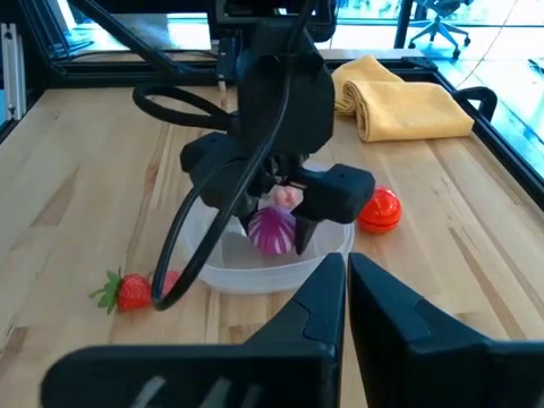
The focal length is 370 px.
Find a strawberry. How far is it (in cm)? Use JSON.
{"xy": [124, 294], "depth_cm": 33.2}
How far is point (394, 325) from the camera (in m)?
0.064
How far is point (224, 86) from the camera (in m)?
0.675
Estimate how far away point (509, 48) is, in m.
3.488
